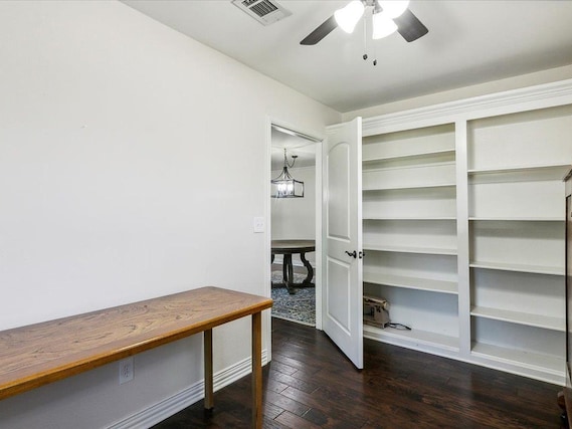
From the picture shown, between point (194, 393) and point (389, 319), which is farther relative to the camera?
point (389, 319)

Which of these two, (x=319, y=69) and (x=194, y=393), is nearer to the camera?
(x=194, y=393)

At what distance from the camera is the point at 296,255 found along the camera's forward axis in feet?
23.9

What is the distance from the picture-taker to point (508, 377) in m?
2.46

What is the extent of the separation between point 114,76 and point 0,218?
2.87 feet

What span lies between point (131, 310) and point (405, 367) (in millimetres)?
2137

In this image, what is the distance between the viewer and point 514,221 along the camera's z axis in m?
2.73

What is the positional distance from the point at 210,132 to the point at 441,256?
2.38 meters

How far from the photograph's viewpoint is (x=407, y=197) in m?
3.27

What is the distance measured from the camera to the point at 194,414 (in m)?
1.92

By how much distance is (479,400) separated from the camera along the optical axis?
7.03ft

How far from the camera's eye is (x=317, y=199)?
338 cm

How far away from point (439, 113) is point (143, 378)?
9.71ft

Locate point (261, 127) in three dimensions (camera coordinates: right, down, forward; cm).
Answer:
(-20, -71, 257)

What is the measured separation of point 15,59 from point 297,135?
2128 millimetres

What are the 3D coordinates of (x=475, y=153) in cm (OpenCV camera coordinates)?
(166, -54, 287)

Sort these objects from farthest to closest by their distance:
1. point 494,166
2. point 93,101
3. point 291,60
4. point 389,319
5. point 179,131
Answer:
point 389,319 → point 494,166 → point 291,60 → point 179,131 → point 93,101

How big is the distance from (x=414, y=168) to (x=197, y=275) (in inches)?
91.9

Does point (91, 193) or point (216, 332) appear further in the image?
point (216, 332)

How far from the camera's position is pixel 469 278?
2815mm

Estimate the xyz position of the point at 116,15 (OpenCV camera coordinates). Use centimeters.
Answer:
(-91, -106, 166)

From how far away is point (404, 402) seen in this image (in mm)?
2092

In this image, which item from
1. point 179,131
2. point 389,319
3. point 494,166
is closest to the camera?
point 179,131
